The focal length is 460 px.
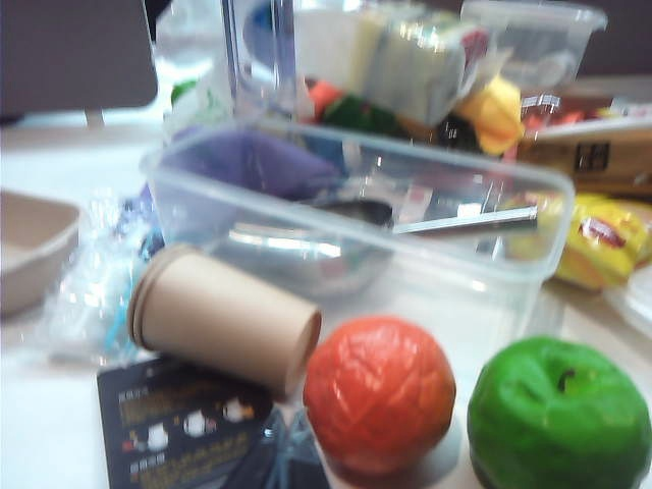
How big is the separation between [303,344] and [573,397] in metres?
0.145

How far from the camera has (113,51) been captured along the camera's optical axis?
661 millimetres

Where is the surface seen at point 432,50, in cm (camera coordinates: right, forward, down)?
(8.1, 38.7, -16.3)

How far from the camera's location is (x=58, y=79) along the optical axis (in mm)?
665

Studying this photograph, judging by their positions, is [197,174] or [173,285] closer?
[173,285]

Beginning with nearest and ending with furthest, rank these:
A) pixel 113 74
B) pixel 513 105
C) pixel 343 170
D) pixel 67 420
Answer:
1. pixel 67 420
2. pixel 343 170
3. pixel 513 105
4. pixel 113 74

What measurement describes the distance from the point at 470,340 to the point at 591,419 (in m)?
0.136

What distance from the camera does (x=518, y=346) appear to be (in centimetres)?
23.1

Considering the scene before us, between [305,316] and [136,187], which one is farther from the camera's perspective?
[136,187]

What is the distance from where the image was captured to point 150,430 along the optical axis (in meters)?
0.258

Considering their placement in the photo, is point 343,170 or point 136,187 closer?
point 343,170

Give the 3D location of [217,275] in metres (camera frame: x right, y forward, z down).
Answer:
(-0.071, 0.281, 0.018)

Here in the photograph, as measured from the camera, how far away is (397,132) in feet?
1.652

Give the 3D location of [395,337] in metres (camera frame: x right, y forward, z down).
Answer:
(0.030, 0.224, 0.045)

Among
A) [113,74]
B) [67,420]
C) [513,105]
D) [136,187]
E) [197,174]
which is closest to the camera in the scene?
[67,420]

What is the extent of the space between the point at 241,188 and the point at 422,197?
0.171m

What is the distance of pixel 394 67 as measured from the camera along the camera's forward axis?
0.410 m

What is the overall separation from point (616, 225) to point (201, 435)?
12.19 inches

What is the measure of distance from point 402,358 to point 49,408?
21.3 centimetres

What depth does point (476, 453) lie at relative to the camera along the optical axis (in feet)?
0.720

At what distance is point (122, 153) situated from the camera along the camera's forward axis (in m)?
0.621

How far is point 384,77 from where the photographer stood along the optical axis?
42.1 cm

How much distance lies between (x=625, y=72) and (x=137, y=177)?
815 millimetres
